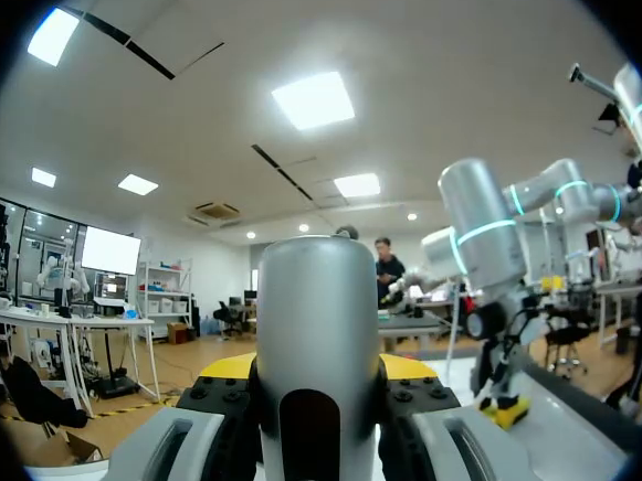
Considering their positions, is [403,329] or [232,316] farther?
[232,316]

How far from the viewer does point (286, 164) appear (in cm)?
293.2

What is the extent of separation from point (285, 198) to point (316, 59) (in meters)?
2.612

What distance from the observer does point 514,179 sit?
2.778 m

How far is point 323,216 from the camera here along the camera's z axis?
461.9 centimetres

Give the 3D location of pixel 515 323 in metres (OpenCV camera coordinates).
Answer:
(0.245, 0.100, 0.204)

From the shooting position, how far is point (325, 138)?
8.031 feet

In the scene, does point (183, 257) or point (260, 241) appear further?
point (260, 241)

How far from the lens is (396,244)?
16.465 ft

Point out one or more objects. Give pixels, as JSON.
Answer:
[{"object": "probe", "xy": [317, 349]}]

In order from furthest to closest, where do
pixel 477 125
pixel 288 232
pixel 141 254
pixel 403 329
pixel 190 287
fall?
pixel 288 232
pixel 190 287
pixel 141 254
pixel 477 125
pixel 403 329

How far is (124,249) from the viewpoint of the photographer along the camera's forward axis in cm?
157.2

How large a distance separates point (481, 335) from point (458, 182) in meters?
0.215

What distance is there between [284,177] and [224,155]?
3.080ft

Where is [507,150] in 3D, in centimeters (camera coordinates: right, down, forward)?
(244.1, -124.5, 218.6)

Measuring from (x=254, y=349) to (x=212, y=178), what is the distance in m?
2.953

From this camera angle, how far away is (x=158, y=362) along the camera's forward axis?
227.0cm

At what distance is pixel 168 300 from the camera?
378.8cm
